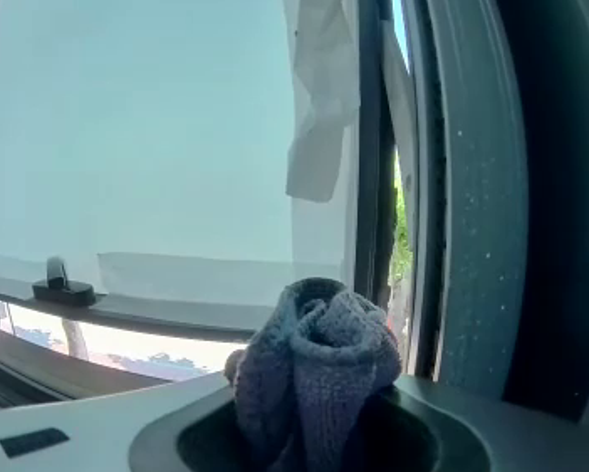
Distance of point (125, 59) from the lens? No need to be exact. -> 25 cm
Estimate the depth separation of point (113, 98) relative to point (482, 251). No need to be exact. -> 19 cm
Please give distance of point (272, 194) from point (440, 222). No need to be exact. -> 20 cm
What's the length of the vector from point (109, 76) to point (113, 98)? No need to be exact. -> 3 cm
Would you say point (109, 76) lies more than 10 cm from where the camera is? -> yes
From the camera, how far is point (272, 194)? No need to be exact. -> 26 cm
